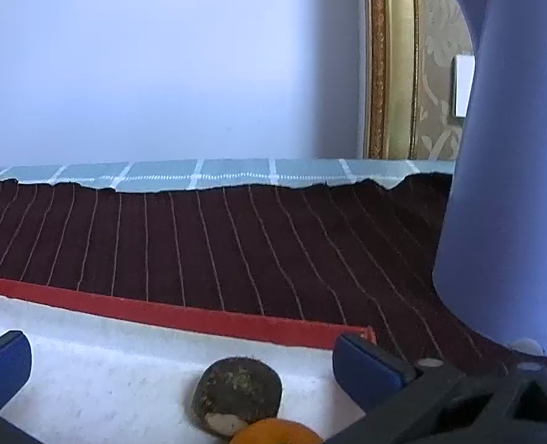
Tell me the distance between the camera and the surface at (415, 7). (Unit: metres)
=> 0.573
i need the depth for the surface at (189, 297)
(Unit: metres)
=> 0.298
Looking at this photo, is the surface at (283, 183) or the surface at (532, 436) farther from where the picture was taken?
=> surface at (283, 183)
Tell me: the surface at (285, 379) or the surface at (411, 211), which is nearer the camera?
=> surface at (285, 379)
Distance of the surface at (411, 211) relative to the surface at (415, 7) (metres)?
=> 0.332
